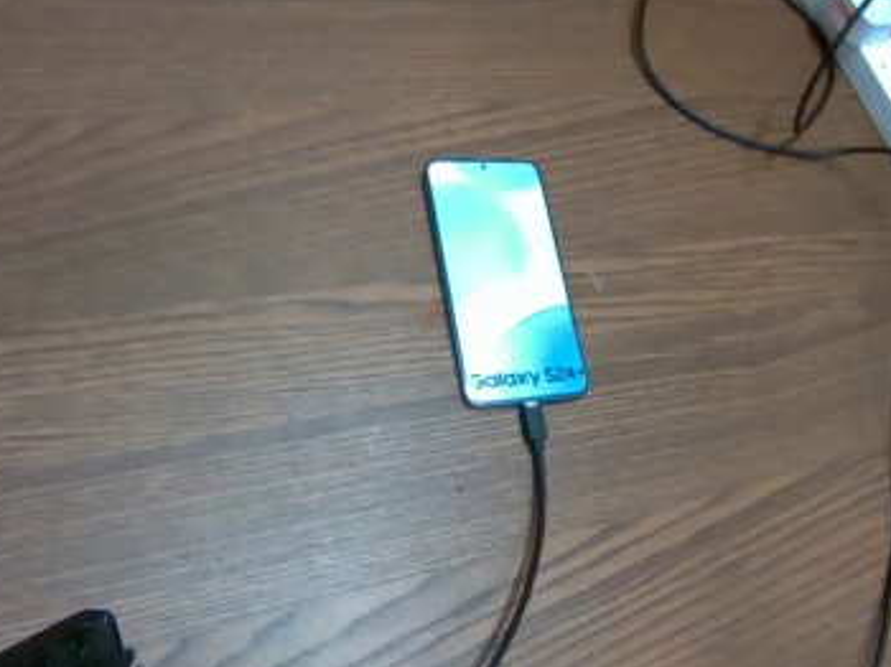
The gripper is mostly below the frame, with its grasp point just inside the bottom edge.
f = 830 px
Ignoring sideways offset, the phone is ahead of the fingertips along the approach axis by 36.2 centimetres.
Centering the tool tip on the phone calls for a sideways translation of 0.9 centimetres to the left.
